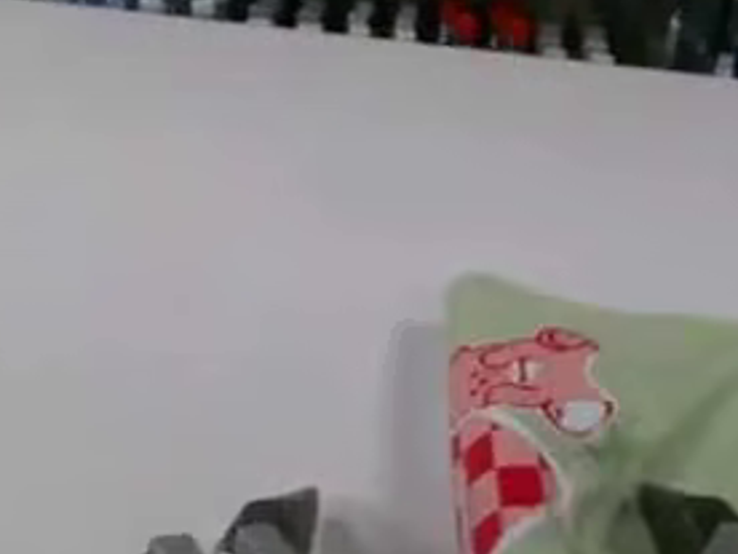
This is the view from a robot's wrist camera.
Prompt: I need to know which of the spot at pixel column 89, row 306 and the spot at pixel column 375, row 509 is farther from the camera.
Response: The spot at pixel column 89, row 306.

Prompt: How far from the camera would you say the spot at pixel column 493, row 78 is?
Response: Approx. 54.0 cm.

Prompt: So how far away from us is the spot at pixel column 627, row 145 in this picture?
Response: Approx. 47.2 cm.

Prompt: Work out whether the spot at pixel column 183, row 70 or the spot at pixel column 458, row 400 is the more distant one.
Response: The spot at pixel column 183, row 70.

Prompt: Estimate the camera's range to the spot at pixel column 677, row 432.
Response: Approx. 28.4 cm.

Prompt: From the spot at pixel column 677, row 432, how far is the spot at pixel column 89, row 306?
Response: Approx. 20.9 cm.

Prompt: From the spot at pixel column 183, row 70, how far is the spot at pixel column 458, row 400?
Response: Approx. 30.2 cm.

